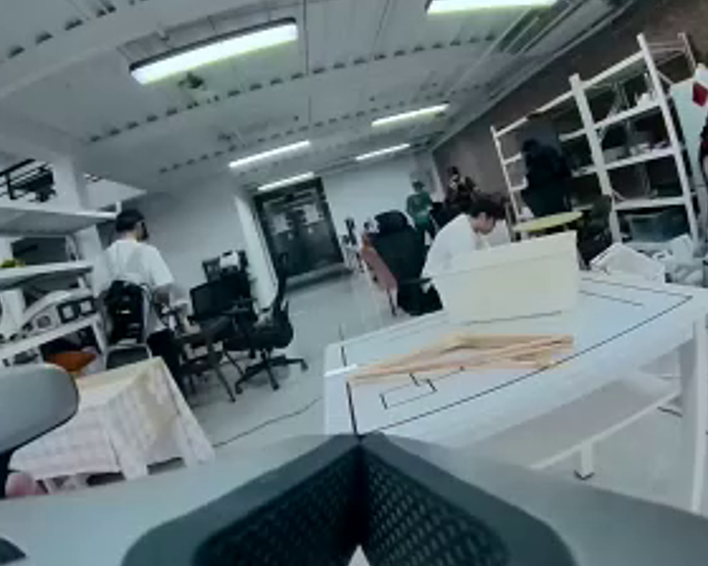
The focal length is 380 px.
please estimate depth for point (29, 127)
Give it in m. -> 2.97 m
Point (620, 334) and point (628, 49): distance (m)? -> 4.33 m
Who's closer to the camera, point (620, 334) or point (56, 210)? -> point (620, 334)
What's the camera's distance to point (570, 279) (m)? -> 0.82 m
Roughly how far is point (46, 29) from point (431, 64) in the actual scene (m)? -> 4.05 m
How far into the scene is point (628, 49), counting from the camera (m)? -> 3.13 m
Taking depth into account, what's the distance between point (29, 127) and point (570, 279) (m)? -> 4.57 m
